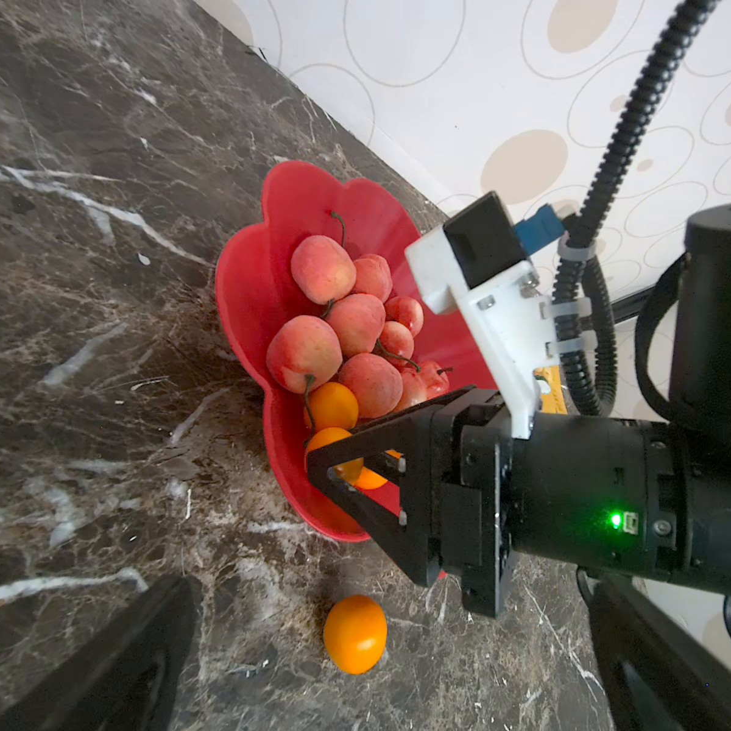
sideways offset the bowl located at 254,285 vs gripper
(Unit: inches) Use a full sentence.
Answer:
The lateral move that lines the hand up with the bowl located at 254,285 is 2.9 inches left.
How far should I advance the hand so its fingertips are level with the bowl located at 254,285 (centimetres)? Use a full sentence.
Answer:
In the pointing direction, the distance still to close between the jaws and the bowl located at 254,285 is 15.4 centimetres.
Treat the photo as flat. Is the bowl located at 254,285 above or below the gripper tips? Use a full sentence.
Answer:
The bowl located at 254,285 appears above the gripper tips in the photo.
